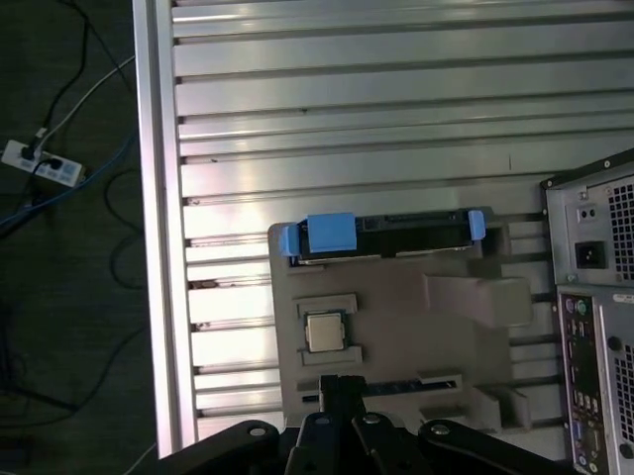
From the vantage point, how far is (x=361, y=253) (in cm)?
22.0

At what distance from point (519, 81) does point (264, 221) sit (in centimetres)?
29.2

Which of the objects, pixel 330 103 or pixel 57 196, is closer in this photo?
pixel 330 103

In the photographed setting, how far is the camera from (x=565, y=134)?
0.392 m

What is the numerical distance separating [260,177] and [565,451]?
15.46 inches

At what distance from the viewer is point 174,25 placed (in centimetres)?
38.5

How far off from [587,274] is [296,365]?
0.274 m

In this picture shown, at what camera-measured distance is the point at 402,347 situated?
1.198 feet

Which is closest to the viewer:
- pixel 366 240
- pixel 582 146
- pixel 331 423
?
pixel 331 423

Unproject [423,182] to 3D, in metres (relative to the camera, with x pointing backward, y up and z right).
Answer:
(-0.383, 0.058, 0.106)

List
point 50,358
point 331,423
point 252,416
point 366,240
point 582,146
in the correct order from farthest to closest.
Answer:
point 50,358, point 582,146, point 252,416, point 366,240, point 331,423

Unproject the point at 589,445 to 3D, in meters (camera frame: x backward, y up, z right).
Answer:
(-0.340, -0.178, 0.240)

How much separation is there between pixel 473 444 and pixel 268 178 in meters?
0.313

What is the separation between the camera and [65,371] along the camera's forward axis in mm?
1166

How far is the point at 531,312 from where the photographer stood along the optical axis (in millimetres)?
232

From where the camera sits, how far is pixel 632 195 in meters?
0.299

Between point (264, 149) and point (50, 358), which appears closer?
point (264, 149)

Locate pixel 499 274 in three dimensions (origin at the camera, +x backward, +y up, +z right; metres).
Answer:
(-0.375, -0.031, 0.177)

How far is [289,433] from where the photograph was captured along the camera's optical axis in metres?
0.114

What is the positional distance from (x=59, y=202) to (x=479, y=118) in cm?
124.9

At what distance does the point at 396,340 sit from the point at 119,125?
119.6 centimetres

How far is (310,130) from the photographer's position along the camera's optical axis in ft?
1.263

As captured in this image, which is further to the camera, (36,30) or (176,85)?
(36,30)
